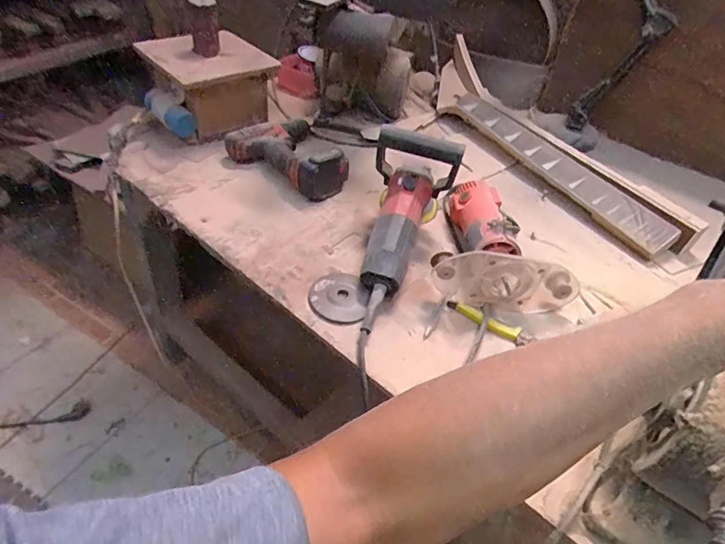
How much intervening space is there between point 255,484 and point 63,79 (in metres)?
1.642

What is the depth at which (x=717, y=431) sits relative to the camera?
0.347 metres

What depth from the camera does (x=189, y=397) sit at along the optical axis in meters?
1.311

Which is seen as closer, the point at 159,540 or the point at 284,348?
the point at 159,540

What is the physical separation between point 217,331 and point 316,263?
0.861 m

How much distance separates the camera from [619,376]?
9.35 inches

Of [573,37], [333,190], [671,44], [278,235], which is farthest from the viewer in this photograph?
[573,37]

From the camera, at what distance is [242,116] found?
0.916m

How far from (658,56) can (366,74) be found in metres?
0.564

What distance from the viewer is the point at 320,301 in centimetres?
61.3

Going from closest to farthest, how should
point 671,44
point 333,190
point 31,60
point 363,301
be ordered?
point 363,301 → point 333,190 → point 671,44 → point 31,60

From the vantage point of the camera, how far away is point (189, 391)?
1313 mm

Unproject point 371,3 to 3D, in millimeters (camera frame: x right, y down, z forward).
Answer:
(15, -447, 766)

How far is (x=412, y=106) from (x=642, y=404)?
101.4cm

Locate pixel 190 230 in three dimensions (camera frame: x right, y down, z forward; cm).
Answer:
(-25.8, -6.3, 68.9)

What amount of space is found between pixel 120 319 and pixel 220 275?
35.9 centimetres

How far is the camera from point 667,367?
237 mm

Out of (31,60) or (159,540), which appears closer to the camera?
(159,540)

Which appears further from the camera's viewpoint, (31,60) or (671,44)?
(31,60)

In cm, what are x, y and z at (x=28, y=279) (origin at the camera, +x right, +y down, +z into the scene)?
(-106.7, 2.5, 146.9)

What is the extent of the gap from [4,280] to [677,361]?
178.3 centimetres

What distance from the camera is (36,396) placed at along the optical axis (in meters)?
1.215

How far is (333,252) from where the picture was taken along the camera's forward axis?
695 millimetres
